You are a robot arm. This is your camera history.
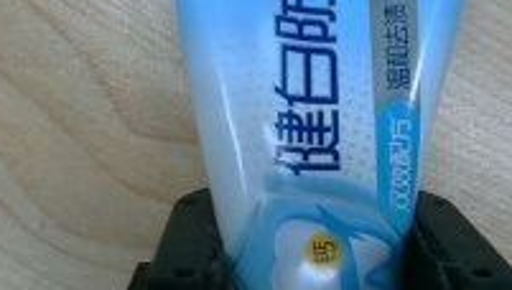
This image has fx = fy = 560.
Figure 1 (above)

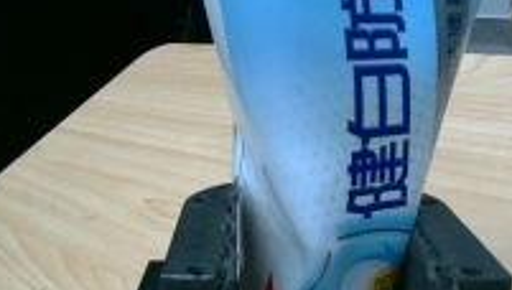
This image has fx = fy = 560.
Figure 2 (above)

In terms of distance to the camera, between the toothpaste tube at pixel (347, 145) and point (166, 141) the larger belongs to point (166, 141).
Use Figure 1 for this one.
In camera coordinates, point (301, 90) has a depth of 77 millimeters.
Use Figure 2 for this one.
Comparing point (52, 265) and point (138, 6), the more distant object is point (138, 6).
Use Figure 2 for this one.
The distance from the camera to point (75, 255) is 318 millimeters.
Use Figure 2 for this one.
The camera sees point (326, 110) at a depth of 73 millimeters.
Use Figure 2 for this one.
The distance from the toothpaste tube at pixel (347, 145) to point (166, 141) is 324 millimeters.
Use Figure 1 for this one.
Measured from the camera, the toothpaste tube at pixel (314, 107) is 77 millimeters away.
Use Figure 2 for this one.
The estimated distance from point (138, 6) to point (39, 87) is 363 millimeters.
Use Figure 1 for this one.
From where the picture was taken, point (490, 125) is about 114 millimeters away.
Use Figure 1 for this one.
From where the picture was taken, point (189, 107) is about 113 millimeters away.
